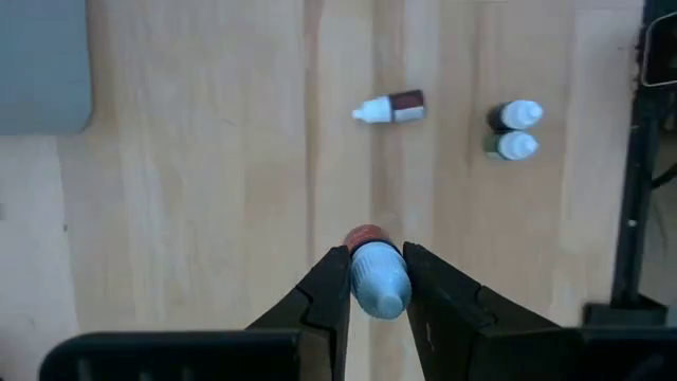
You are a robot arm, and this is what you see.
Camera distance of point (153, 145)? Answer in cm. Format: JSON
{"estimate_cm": 25.1}
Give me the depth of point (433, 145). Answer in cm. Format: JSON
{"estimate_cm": 24.5}
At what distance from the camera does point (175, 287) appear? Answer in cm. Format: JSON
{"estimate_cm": 26.5}
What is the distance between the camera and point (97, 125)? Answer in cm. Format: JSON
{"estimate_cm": 25.0}
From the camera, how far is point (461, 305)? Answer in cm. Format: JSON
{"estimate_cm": 6.7}
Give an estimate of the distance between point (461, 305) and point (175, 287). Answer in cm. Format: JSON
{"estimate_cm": 25.5}
